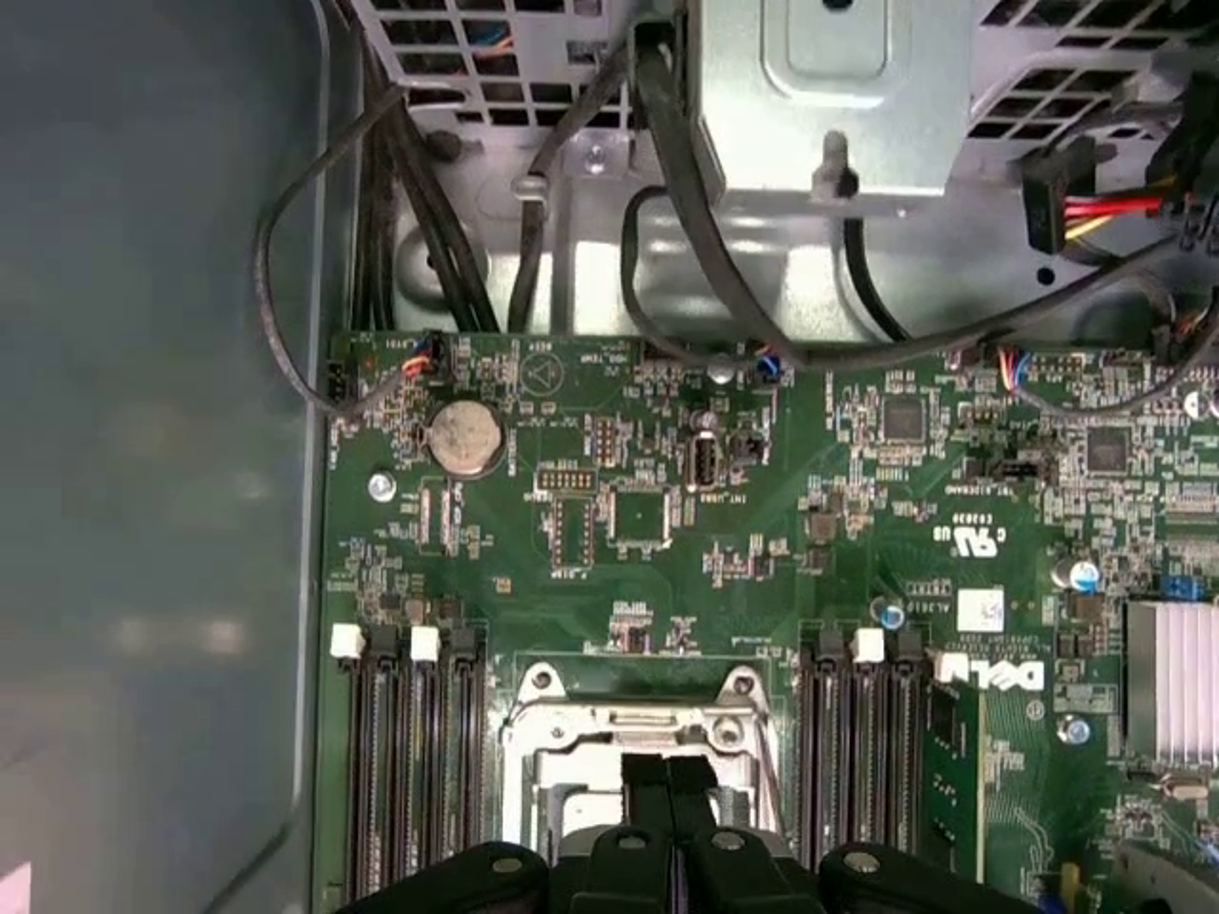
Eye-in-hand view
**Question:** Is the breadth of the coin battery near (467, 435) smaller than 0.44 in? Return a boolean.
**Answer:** false

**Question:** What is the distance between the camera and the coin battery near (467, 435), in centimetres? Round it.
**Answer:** The depth is 21 cm.

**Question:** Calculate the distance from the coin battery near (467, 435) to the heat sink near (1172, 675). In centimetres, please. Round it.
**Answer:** Approximately 20 cm.

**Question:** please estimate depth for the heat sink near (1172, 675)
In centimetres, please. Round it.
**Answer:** The heat sink near (1172, 675) sits about 20 cm away.

